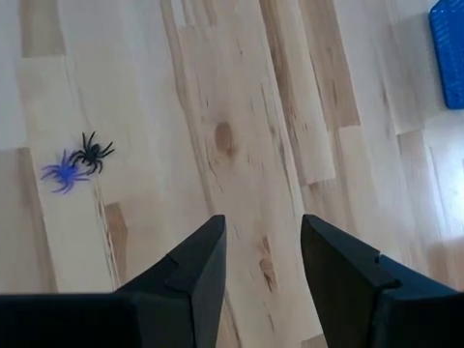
> When laying out callouts, which side of the black spider at x=92, y=154, left or right, is nearer the gripper?
right
> From the wrist camera's view, which side of the small purple spider at x=64, y=173 faces away from the gripper: left or right?
left
